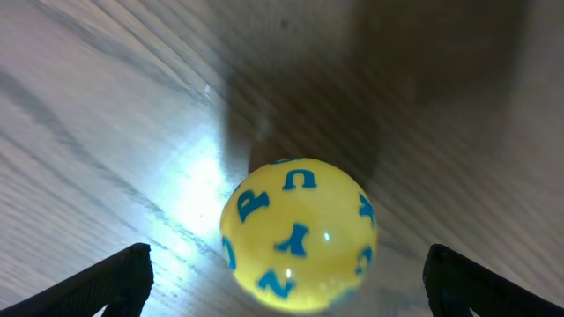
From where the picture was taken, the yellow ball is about 96 millimeters away.
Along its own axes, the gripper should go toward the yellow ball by 6 millimeters right and 6 millimeters up.
